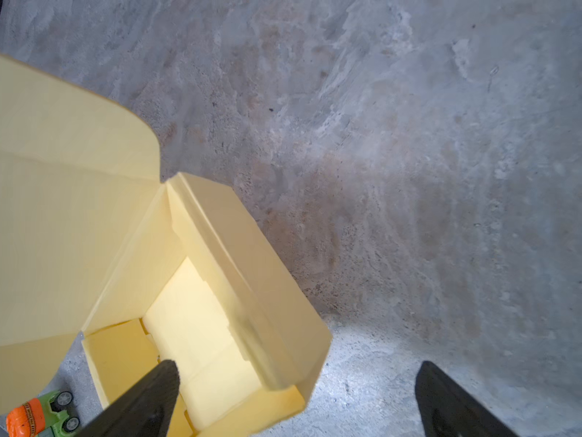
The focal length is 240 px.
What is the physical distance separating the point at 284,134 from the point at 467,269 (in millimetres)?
139

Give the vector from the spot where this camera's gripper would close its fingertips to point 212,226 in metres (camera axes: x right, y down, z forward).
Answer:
(-0.034, -0.053, 0.019)

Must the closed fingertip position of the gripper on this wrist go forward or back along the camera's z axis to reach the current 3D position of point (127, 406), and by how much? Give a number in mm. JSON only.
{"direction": "back", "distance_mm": 24}

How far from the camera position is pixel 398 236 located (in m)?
0.15

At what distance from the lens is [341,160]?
16.3cm

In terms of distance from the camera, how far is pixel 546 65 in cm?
13.1

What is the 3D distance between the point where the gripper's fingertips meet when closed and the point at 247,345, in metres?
0.02

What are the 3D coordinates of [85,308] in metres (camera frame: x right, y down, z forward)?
(-0.127, 0.052, 0.149)

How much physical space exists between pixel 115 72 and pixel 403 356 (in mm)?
339

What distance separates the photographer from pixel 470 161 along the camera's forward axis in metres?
0.14

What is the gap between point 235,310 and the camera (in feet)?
0.33

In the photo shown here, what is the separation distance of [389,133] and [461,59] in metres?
0.05

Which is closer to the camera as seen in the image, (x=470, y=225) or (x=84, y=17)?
(x=470, y=225)

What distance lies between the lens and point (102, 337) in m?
0.18

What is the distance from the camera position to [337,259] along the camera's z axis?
156mm

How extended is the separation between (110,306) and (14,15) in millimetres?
414

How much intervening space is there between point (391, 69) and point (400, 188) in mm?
71

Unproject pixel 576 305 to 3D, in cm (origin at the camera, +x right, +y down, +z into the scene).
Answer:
(13.7, 3.9, 11.4)

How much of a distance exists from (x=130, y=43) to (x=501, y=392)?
14.96 inches

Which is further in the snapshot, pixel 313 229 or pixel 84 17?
pixel 84 17

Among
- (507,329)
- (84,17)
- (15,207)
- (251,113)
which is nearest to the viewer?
(15,207)

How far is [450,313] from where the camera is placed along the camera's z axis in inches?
5.17

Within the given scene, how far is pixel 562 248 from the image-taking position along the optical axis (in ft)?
0.39

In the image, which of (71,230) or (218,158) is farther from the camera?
(218,158)

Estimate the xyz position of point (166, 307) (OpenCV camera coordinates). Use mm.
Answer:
(-98, 66, 191)

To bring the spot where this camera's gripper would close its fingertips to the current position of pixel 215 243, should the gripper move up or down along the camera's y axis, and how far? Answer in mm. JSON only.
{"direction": "up", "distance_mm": 46}

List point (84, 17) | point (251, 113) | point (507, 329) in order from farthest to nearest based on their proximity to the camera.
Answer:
point (84, 17) → point (251, 113) → point (507, 329)
